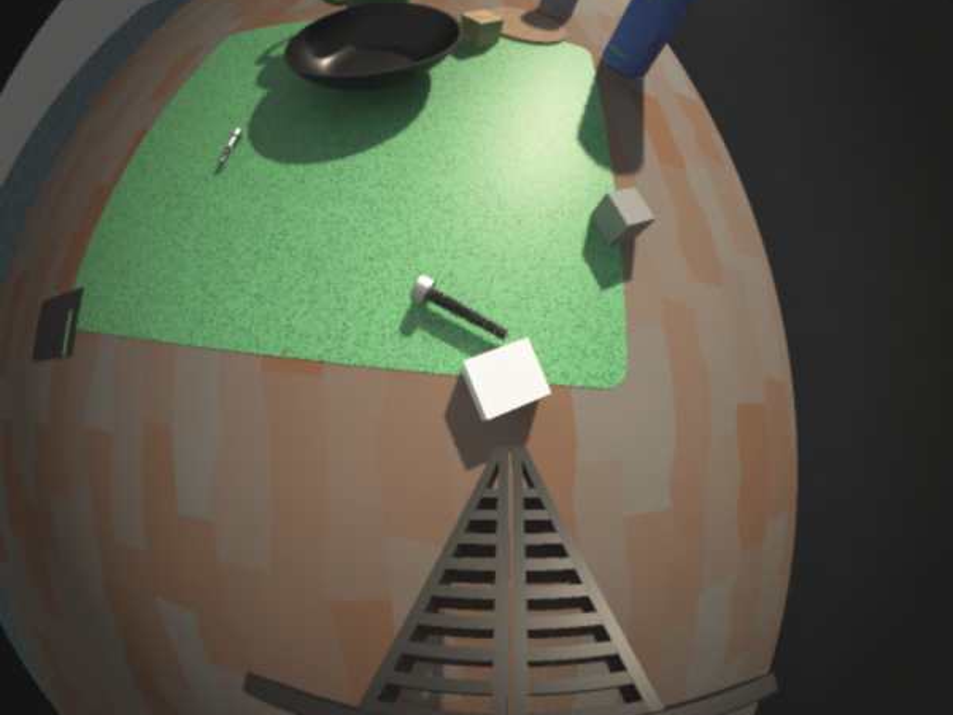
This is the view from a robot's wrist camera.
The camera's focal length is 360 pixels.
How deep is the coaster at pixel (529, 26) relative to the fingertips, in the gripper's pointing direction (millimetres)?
approx. 340 millimetres
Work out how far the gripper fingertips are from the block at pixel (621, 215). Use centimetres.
approx. 15.6 centimetres
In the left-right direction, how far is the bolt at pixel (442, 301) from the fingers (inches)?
left 1.4 inches
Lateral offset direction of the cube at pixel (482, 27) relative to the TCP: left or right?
left
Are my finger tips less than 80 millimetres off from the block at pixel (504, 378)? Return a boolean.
true
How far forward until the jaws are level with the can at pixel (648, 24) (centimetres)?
approx. 26.5 centimetres
